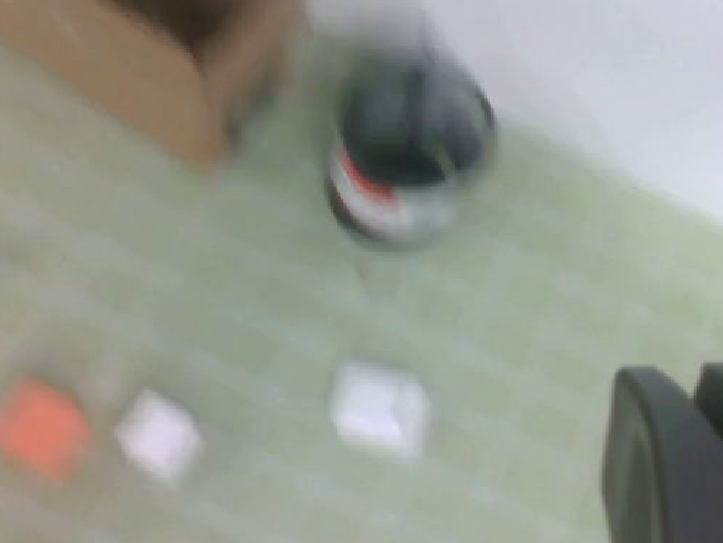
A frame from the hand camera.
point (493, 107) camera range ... 68.6cm
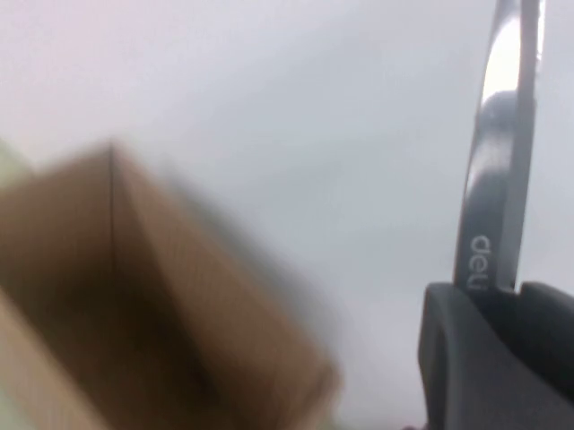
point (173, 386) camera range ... 49.5cm
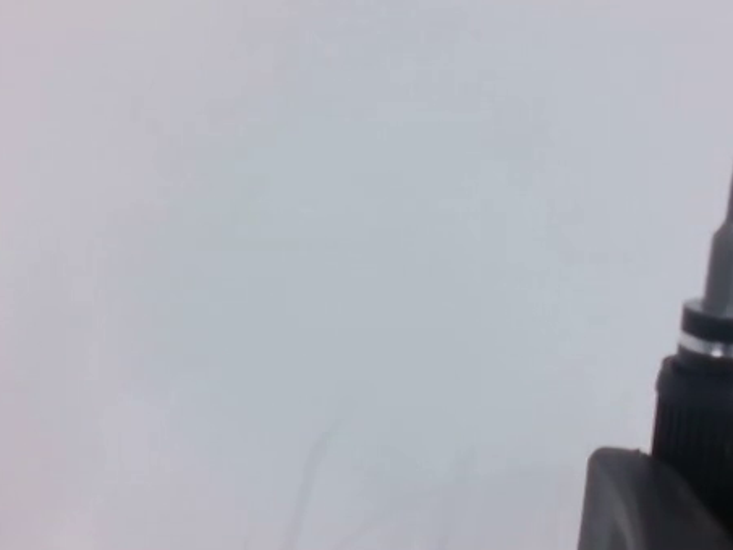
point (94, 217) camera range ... 38.8cm
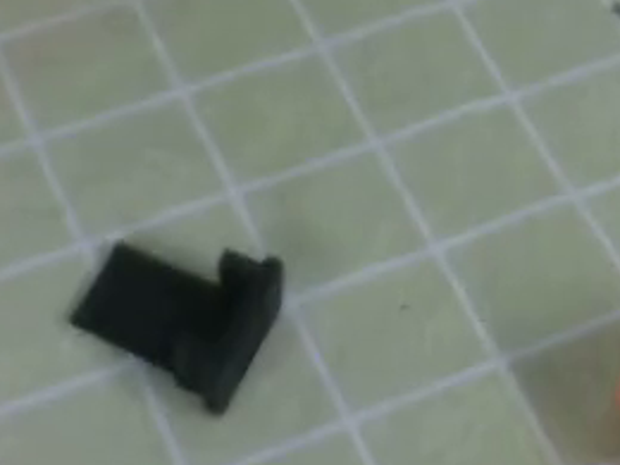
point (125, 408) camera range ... 39.9cm
